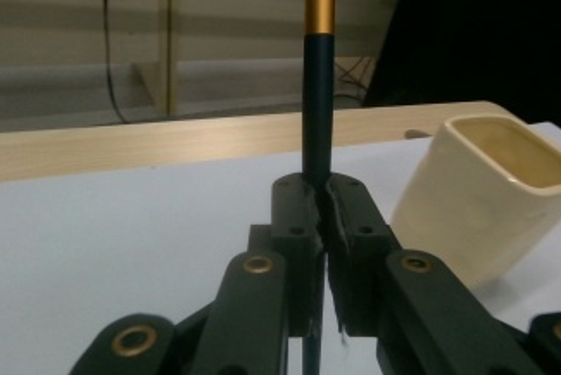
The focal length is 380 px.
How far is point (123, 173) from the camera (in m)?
0.310
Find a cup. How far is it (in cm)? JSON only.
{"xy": [499, 184], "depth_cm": 22.2}
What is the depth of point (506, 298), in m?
0.295
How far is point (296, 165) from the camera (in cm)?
36.9
